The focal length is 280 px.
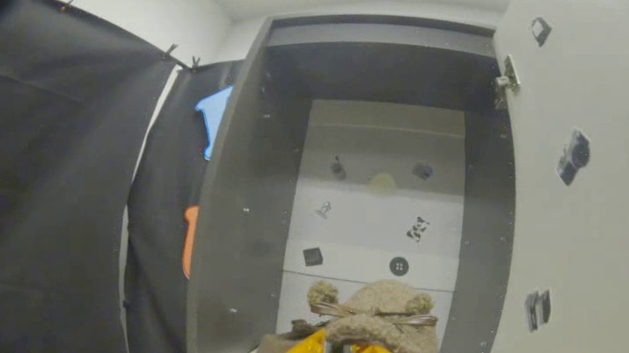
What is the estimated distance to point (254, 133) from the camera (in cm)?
42.1

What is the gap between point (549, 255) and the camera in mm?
172

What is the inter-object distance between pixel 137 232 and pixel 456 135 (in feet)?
3.467

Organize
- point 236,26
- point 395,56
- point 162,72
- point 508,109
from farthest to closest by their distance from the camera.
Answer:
point 236,26 > point 162,72 > point 395,56 > point 508,109

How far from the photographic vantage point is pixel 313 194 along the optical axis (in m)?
0.573

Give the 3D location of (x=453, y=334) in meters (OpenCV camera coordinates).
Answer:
(0.236, 0.298, 0.364)

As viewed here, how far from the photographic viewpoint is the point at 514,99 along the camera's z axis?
28.8cm

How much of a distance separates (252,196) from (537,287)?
15.43 inches

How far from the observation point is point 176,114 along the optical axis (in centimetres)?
104.5

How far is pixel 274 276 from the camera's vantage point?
19.42 inches

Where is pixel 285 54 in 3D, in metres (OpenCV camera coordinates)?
(-0.054, -0.251, 0.458)

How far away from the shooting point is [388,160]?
0.563 meters

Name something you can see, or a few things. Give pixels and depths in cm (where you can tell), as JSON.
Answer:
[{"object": "shoe cabinet", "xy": [240, 251], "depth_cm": 39.1}, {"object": "open cabinet door", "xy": [623, 234]}, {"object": "fuzzy brown slipper", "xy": [381, 321]}]

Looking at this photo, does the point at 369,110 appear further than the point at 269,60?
Yes

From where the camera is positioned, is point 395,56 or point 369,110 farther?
point 369,110

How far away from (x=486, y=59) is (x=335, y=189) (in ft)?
1.319

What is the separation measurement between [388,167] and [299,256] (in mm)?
271

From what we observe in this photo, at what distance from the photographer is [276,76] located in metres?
0.472
